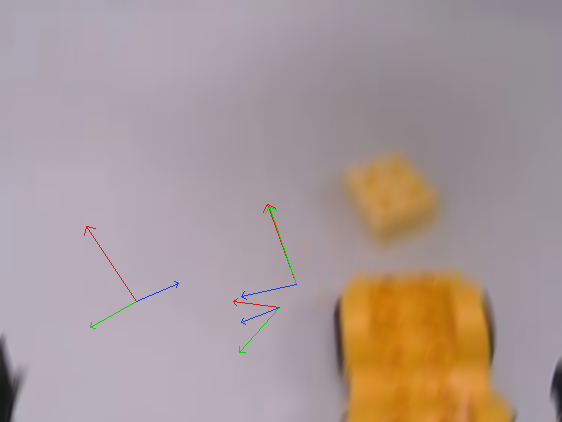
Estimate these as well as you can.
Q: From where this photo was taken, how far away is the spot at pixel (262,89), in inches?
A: 14.6
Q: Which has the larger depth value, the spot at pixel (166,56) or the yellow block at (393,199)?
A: spot at pixel (166,56)
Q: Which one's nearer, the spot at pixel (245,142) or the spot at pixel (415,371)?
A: spot at pixel (415,371)
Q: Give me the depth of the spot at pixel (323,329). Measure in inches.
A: 10.0
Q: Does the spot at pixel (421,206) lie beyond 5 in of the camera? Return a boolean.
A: True
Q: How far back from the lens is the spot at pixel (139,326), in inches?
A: 10.6
